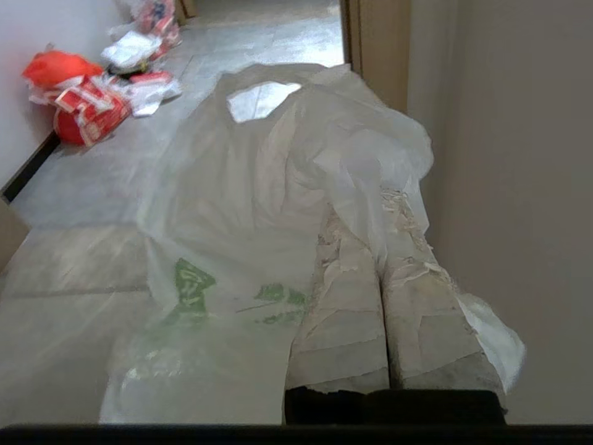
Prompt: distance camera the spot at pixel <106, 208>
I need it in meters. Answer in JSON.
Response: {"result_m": 1.32}

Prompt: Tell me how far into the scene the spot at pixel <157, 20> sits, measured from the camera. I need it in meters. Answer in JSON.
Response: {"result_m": 2.15}

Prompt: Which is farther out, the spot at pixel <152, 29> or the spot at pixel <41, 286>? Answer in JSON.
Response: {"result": "spot at pixel <152, 29>"}

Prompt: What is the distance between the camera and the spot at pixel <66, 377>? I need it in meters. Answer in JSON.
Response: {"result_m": 0.91}

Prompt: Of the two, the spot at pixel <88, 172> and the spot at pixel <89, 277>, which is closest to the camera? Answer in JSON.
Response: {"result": "spot at pixel <89, 277>"}

